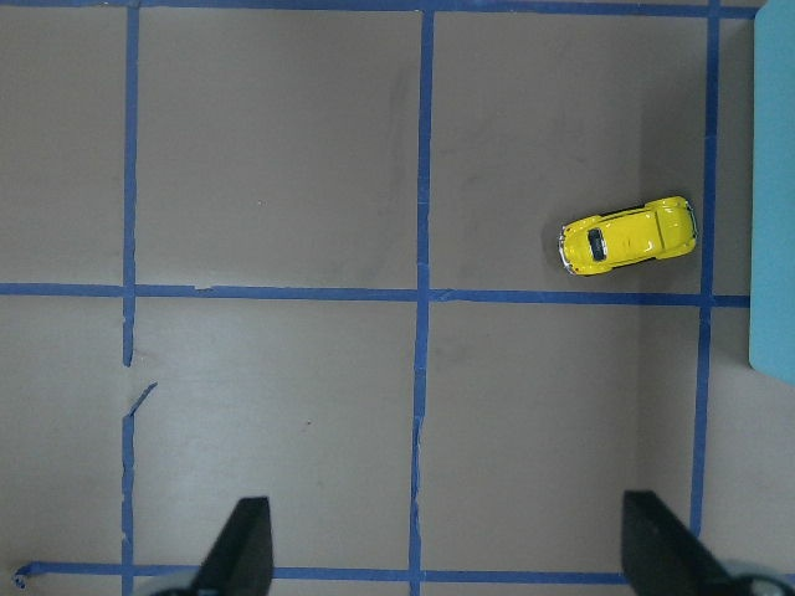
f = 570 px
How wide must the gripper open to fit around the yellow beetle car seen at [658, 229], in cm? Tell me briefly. The estimated width of the yellow beetle car seen at [658, 229] is 4.1 cm.
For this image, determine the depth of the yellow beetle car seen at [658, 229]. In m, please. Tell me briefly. The range from the camera to the yellow beetle car seen at [658, 229] is 0.448 m.
